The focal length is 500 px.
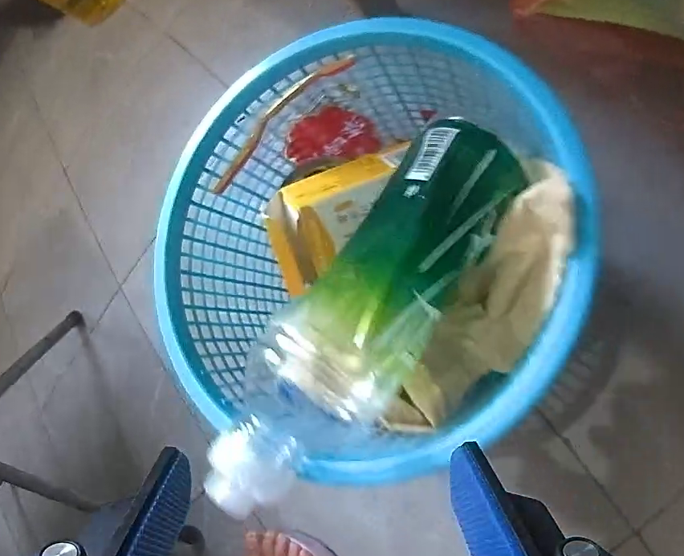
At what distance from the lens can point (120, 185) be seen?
0.600 metres

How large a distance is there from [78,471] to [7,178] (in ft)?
1.969

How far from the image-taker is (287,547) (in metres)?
0.383

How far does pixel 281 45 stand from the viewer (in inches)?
20.69

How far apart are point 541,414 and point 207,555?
35.6cm

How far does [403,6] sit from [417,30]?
26.8 centimetres

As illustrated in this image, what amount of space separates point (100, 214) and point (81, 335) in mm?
167

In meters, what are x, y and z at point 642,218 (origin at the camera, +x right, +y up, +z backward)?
(0.230, 0.051, -0.324)

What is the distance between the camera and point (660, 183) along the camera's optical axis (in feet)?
1.058

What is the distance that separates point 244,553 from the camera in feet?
1.338

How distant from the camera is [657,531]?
271mm

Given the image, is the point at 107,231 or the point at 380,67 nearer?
the point at 380,67

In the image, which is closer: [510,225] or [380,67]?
[510,225]

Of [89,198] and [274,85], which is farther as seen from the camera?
[89,198]

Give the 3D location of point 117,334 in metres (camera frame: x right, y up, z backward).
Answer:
(-0.274, -0.064, -0.552)

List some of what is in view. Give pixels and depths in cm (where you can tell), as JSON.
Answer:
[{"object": "green label", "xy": [413, 232], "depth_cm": 16.5}, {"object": "blue mesh basket", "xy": [168, 265]}, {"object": "yellow box", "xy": [323, 204]}, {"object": "red wrapper", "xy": [333, 132]}]

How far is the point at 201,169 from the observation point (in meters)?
0.259

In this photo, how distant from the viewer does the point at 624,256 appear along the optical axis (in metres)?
0.325
